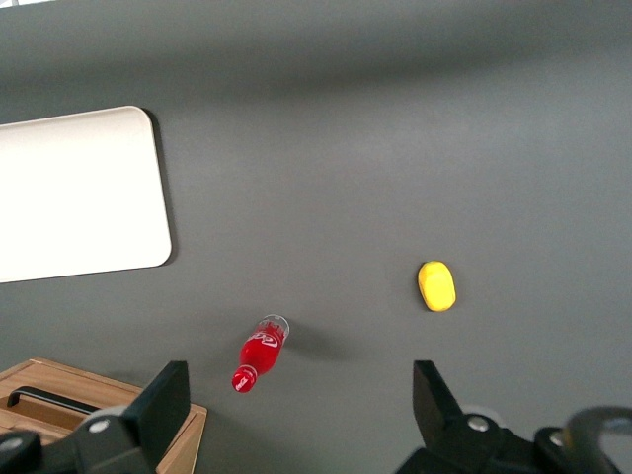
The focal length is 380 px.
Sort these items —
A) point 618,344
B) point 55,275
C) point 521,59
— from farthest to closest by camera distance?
point 55,275 → point 618,344 → point 521,59

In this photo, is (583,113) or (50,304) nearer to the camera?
(583,113)

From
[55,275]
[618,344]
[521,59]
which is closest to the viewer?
[521,59]

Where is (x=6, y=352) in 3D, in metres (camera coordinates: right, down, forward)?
(-0.577, 0.211, 0.692)

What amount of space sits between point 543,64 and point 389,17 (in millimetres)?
243

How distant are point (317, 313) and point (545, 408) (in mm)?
416

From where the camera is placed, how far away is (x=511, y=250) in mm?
606

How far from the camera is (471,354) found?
631mm

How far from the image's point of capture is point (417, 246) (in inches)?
24.22

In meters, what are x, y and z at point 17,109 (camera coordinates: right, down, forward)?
(-0.510, -0.216, 0.634)

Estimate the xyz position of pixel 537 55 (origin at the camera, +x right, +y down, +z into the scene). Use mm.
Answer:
(327, -274, 568)

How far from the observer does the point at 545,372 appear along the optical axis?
62.7 centimetres

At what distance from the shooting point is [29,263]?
66.7 cm

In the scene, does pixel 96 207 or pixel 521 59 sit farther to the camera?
pixel 96 207

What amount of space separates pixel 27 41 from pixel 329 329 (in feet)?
2.255

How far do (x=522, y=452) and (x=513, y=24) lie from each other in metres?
0.648

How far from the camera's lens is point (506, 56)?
0.571 m

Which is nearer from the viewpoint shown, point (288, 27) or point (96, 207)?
point (288, 27)

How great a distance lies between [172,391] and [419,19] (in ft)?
2.040

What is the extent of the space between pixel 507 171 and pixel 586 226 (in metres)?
0.153

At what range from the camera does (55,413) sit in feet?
1.836

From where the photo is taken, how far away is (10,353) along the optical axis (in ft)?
2.271

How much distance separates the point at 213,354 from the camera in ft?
2.177
